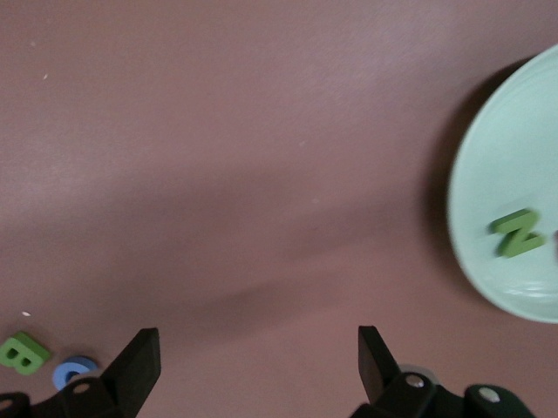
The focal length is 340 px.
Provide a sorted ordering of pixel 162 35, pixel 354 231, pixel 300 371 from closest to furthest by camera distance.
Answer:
pixel 162 35
pixel 354 231
pixel 300 371

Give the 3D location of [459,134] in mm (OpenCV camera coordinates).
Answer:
(127, -54, 237)

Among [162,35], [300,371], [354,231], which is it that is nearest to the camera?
[162,35]

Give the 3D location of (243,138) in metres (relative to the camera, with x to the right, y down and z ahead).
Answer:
(-0.026, -0.050, 0.234)

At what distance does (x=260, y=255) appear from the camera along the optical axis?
254mm

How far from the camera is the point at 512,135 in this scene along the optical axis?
9.26 inches

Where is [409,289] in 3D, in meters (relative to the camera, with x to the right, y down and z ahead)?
(0.101, 0.062, 0.264)

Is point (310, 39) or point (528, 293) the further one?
point (528, 293)

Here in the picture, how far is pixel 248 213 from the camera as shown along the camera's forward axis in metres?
0.246

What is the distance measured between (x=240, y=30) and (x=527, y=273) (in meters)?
0.275

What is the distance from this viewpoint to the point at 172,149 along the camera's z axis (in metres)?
0.233

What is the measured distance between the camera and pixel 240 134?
0.764ft

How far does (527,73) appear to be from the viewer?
21.6cm

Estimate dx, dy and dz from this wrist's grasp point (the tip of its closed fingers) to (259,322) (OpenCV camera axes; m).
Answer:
(-0.006, 0.029, 0.103)

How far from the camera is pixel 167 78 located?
0.731ft

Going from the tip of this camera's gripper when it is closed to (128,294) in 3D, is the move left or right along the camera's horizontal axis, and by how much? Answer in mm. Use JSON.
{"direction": "left", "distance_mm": 106}

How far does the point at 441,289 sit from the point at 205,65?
241mm

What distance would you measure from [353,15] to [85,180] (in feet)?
0.702

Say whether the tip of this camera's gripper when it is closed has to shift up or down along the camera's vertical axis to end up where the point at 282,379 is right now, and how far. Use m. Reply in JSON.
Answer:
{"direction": "down", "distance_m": 0.081}

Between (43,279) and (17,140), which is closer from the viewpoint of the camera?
(17,140)

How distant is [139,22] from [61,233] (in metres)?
0.157

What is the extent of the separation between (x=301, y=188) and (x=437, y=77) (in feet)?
0.394

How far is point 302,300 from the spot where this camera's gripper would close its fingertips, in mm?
104

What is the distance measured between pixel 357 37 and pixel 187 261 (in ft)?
0.649

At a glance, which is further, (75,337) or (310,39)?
(75,337)

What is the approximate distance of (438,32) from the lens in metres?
0.222

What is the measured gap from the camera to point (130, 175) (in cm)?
23.6
